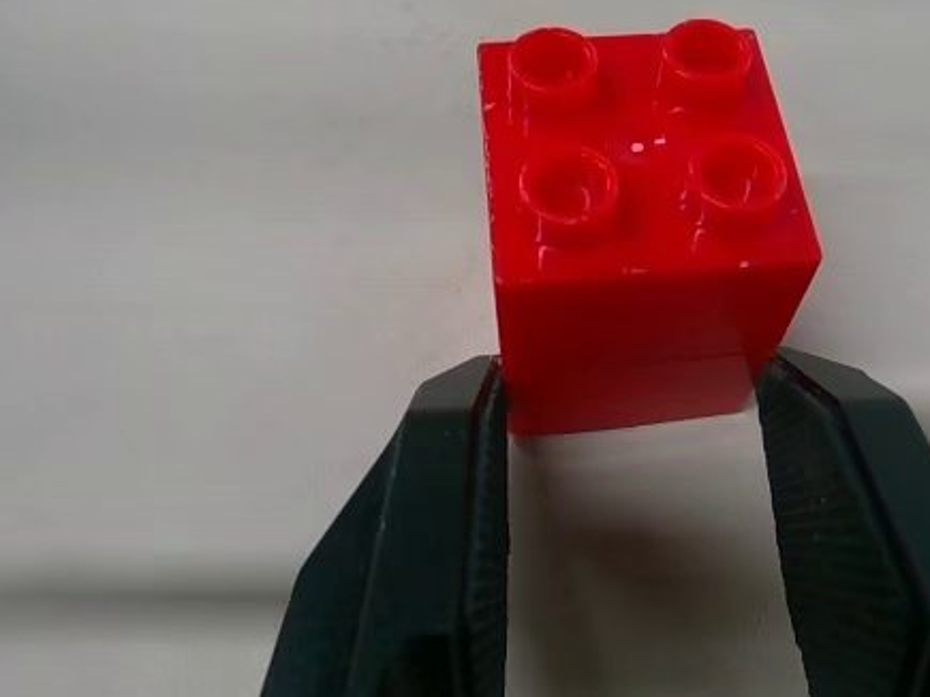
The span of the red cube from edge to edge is 30 mm.
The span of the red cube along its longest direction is 45 mm.
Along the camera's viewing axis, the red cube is 78 mm out.
